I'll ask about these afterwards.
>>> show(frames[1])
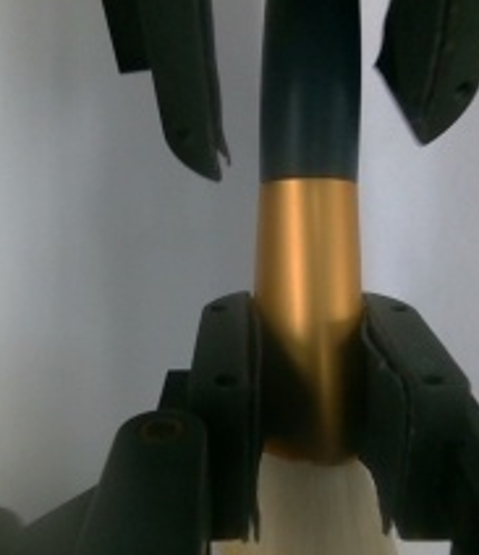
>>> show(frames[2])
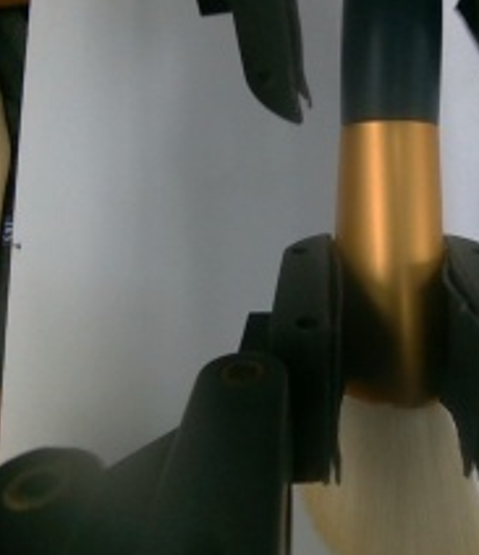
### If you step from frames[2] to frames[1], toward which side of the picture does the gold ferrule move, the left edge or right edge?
left edge

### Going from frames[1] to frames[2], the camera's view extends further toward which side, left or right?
left

